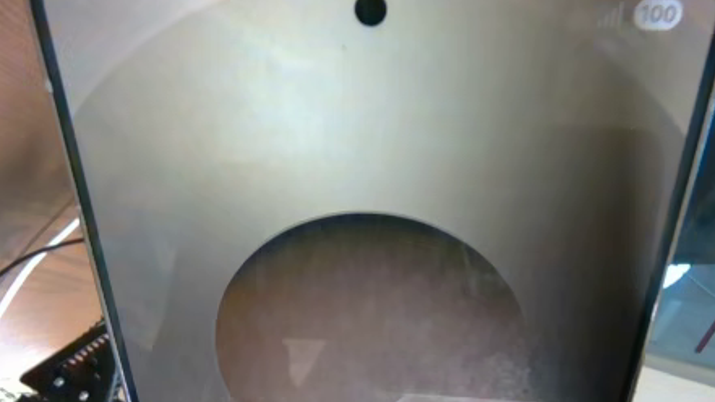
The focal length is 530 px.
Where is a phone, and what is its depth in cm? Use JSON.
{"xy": [383, 159], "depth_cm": 6.6}
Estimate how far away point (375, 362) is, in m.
0.079
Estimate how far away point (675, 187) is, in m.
0.067
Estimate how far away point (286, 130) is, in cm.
6.5
